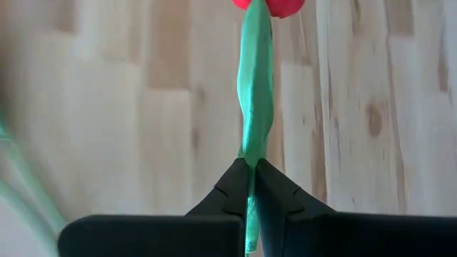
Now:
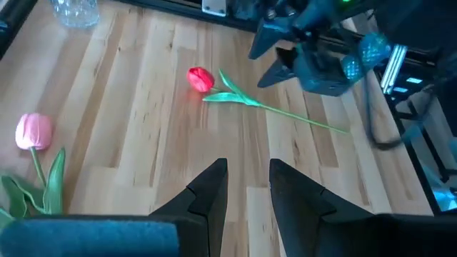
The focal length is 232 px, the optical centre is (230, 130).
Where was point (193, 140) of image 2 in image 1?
out of view
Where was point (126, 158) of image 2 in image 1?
[88, 15]
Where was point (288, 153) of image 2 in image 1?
[343, 16]
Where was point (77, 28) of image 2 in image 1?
out of view
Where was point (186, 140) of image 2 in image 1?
out of view
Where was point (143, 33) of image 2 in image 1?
out of view
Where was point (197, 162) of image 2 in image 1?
[204, 24]
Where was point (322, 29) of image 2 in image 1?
moved
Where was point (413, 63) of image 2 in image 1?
out of view
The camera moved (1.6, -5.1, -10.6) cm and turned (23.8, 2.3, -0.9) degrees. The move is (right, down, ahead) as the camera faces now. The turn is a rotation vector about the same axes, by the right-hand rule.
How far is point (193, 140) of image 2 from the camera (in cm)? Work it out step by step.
In image 1: out of view, so can't triangulate
Depth by eye ~ 35.4 cm
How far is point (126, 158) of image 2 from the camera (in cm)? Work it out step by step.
In image 1: (88, 15)
Lens distortion: small
Corrected for the turn = (88, 15) rotated by (-23.8, -2.3, 0.9) degrees = (92, 116)
Shift in y = 116 - 158 = -42 px
Pixels from centre = 116 - 130 = -14 px
Depth = (focal length * move down - pixels from centre * move ahead) / shift = (232 * (-5.1) - (-14) * (-10.6)) / (-42) = (-1183.2 - 148.4) / (-42) = -1331.6 / (-42) = 31.7 cm
